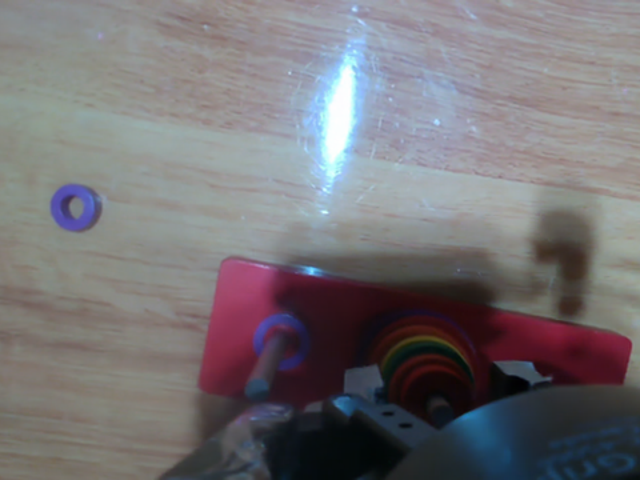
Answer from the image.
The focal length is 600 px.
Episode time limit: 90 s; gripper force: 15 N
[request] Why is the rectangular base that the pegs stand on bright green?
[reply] The rectangular base isn't green; it is red.
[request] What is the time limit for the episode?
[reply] The episode time limit is 90 seconds.
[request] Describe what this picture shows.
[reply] A gripper reaches over a red base with pegs holding colourful stacked rings, on a wooden surface with a loose purple ring to the left.
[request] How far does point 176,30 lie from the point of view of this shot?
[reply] 0.260 m
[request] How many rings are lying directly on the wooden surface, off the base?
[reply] There is one ring lying directly on the wooden surface.
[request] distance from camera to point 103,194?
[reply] 0.266 m
